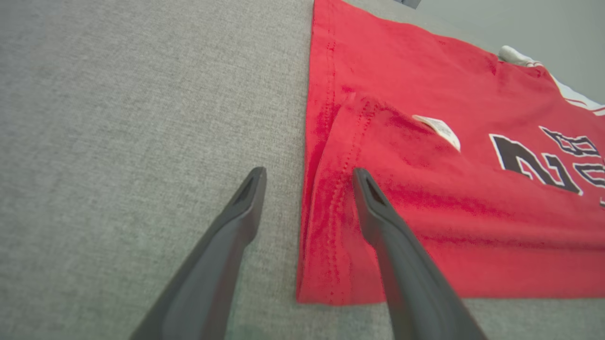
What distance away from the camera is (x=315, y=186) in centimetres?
11.1

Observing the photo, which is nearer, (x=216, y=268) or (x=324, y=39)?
(x=216, y=268)

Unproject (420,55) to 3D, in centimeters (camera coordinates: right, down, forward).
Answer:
(10.4, -9.6, 20.4)

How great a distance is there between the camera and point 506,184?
0.438 feet

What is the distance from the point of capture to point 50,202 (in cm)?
8.3

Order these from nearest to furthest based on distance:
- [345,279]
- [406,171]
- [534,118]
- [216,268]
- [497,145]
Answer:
[216,268] → [345,279] → [406,171] → [497,145] → [534,118]

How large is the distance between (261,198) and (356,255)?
51mm

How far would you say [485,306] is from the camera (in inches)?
4.38

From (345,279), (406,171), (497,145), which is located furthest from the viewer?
(497,145)

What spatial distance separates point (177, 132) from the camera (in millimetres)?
109

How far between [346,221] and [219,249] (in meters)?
0.060

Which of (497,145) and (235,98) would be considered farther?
(497,145)

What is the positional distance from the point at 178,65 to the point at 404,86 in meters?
0.156

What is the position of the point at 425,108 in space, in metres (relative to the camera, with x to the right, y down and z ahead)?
(0.089, -0.039, 0.168)

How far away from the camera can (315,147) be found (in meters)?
0.125

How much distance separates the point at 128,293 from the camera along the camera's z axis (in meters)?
0.078

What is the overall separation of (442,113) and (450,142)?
40mm

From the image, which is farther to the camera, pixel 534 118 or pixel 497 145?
pixel 534 118

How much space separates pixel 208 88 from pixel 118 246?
87mm

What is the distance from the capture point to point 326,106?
0.140 metres

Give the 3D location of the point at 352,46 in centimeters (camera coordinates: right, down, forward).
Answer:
(3.8, -9.2, 18.3)

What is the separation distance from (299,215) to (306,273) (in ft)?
0.082

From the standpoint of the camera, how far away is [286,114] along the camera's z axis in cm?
13.3
